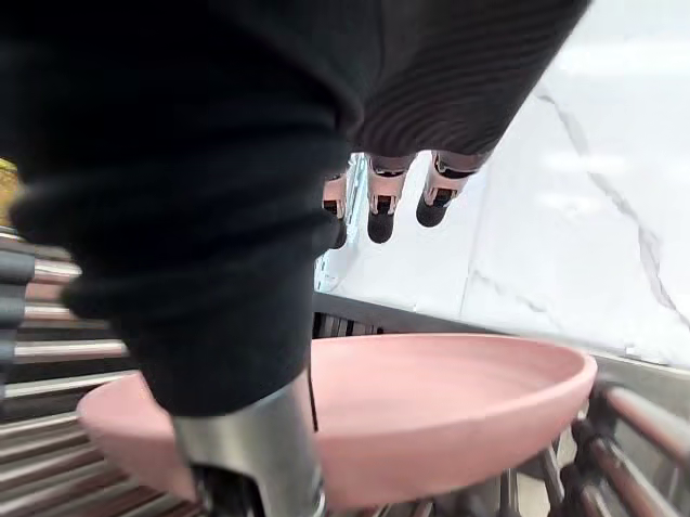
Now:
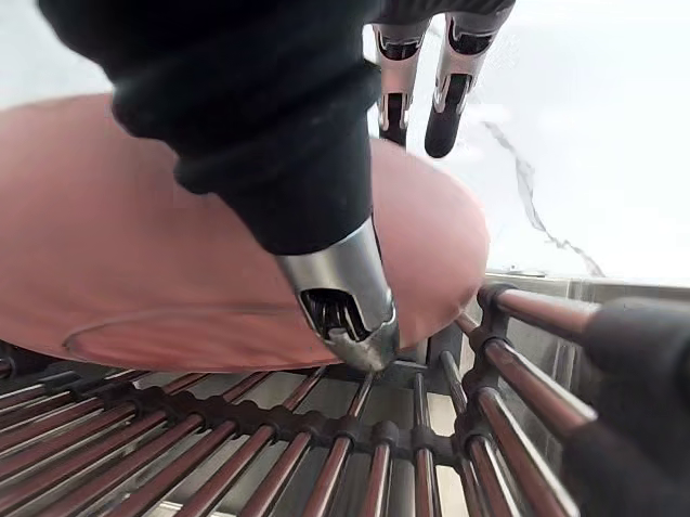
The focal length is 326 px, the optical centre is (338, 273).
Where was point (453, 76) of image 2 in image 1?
moved
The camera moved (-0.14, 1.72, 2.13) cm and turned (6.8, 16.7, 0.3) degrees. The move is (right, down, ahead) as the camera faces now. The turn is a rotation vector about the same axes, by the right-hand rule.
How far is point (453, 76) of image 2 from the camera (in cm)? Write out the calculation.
In image 1: it moved, so can't triangulate
Estimated depth ~ 14.7 cm
